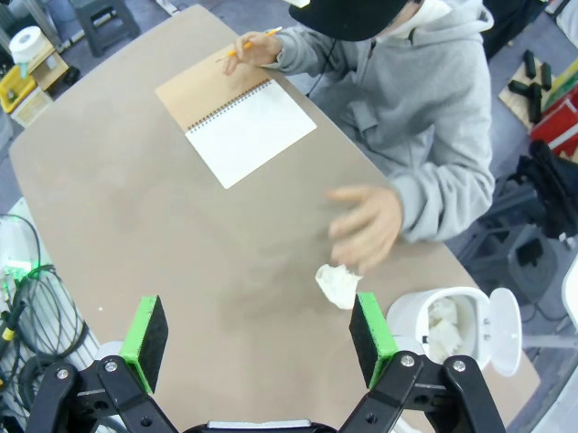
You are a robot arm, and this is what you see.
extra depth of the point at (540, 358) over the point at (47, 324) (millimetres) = 710
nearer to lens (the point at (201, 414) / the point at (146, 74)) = point at (201, 414)
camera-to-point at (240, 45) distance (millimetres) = 536
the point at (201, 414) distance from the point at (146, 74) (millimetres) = 686
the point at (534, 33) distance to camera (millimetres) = 1973
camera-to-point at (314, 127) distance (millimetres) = 614
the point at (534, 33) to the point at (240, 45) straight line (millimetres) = 2927
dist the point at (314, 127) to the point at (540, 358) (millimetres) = 1800
